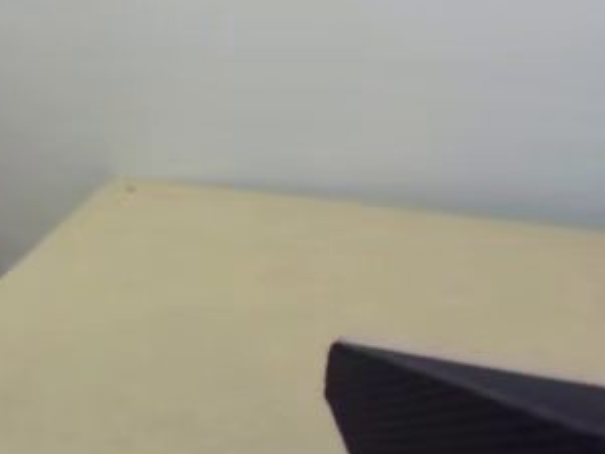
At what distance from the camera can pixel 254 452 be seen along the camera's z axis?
260 mm

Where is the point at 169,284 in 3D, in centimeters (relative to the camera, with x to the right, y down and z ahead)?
(-7.1, 3.1, 36.8)

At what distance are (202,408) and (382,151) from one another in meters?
0.348

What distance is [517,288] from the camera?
0.406 m

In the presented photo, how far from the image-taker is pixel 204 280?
1.243ft

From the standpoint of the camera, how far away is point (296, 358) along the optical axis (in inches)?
12.66

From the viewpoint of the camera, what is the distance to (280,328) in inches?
13.50

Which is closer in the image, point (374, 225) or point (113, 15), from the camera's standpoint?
point (374, 225)

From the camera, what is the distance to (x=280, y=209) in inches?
18.82

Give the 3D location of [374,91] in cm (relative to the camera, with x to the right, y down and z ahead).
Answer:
(6.2, -10.9, 56.3)

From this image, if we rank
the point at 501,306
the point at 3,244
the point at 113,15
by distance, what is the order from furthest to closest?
the point at 3,244 > the point at 113,15 > the point at 501,306

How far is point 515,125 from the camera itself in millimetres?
567

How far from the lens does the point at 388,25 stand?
0.543 meters

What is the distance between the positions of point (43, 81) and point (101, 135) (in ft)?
0.236

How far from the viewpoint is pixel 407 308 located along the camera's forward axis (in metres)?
0.372

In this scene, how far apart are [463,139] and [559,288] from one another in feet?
0.645

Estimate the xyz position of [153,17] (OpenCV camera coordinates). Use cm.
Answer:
(-11.9, -17.5, 54.7)

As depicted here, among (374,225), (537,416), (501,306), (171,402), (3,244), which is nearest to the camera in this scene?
(537,416)

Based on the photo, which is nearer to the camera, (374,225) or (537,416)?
(537,416)

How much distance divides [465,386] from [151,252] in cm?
33.8

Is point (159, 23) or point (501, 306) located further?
point (159, 23)

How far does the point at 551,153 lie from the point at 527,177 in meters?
0.030

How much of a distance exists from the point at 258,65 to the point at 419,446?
19.77 inches
